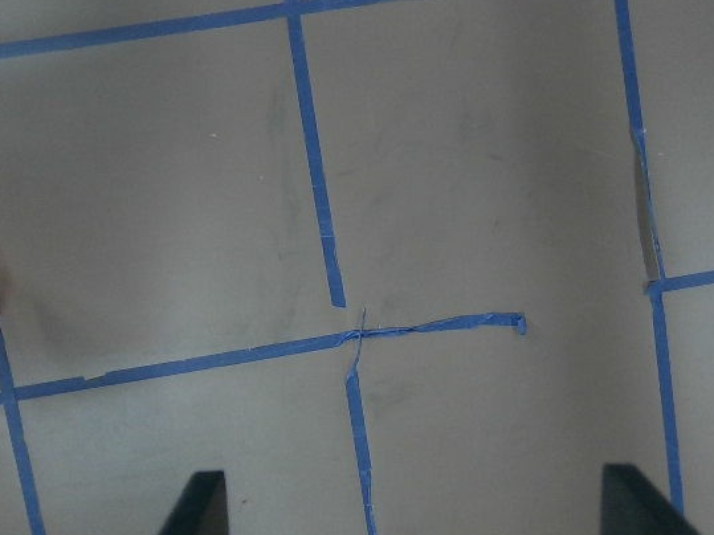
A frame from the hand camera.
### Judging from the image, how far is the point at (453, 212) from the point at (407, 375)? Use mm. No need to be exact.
126

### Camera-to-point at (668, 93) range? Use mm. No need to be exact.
449

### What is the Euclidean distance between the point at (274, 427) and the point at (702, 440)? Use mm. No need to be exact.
333

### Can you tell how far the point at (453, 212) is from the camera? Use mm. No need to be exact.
450

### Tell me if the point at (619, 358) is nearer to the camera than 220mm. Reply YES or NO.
NO.

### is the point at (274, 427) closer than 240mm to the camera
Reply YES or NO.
NO.

